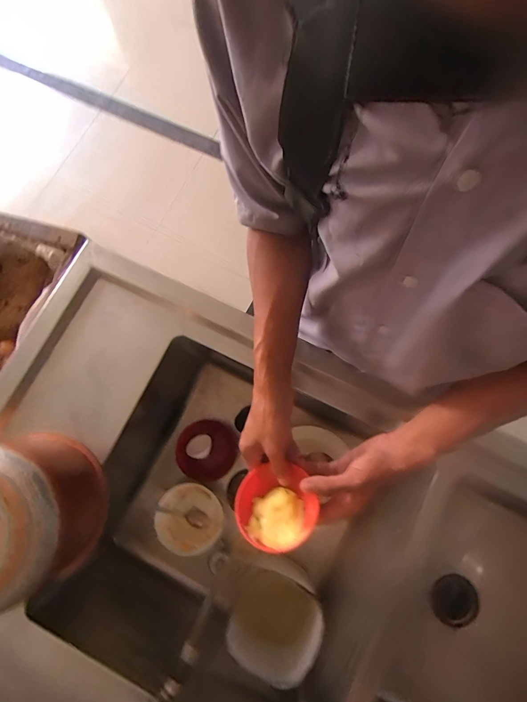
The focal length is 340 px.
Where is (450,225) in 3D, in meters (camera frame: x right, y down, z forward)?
(0.113, -0.076, 0.203)

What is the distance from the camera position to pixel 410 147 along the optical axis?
18.5 cm

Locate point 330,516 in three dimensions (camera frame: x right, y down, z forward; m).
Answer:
(0.087, 0.217, 0.443)

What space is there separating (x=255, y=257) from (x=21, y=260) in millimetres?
750

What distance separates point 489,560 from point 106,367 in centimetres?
108.6

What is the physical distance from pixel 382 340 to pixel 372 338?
0.061ft

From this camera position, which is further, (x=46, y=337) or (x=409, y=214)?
(x=46, y=337)

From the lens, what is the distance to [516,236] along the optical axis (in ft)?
0.596

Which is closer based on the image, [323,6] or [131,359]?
[323,6]

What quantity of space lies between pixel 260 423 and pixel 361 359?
17.0 cm

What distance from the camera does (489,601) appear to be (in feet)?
2.858

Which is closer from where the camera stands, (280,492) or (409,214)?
(409,214)

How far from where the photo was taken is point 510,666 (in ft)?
2.547

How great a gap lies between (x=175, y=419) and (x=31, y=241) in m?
0.600

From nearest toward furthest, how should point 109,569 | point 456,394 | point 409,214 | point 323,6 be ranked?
point 323,6 < point 409,214 < point 456,394 < point 109,569

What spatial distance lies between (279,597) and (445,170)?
2.482ft

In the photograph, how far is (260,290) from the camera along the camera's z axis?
17.50 inches

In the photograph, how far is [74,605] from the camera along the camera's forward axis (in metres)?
0.618

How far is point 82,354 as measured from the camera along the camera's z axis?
0.597 m

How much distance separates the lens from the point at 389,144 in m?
0.190

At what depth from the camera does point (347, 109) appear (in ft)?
0.629

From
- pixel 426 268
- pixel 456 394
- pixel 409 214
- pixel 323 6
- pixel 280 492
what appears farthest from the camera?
pixel 280 492

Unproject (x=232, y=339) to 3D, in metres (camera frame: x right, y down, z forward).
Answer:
(-0.067, -0.025, 0.724)
